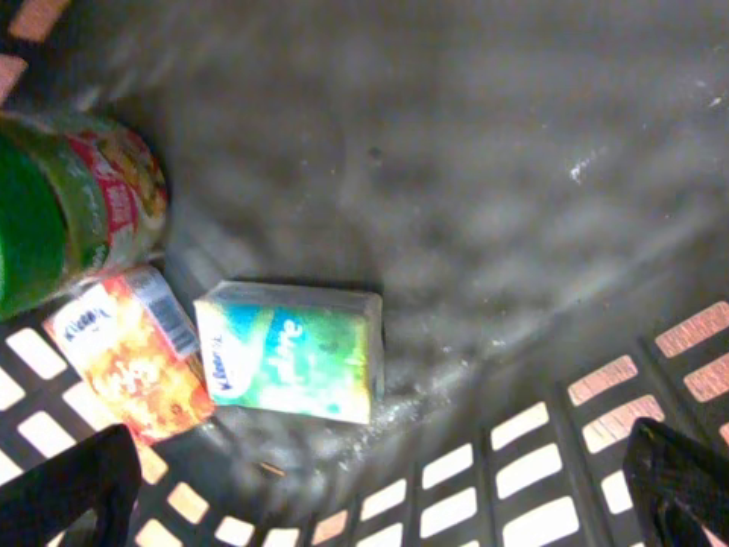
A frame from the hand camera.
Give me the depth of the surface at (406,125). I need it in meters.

Close to 0.189 m.

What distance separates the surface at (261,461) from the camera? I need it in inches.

10.3 in, roughly.

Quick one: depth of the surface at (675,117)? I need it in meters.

I'd say 0.165 m.

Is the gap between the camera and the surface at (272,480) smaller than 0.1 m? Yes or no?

No

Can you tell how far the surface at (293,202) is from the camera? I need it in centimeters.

Roughly 21.0 cm.

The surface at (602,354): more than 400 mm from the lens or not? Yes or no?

No

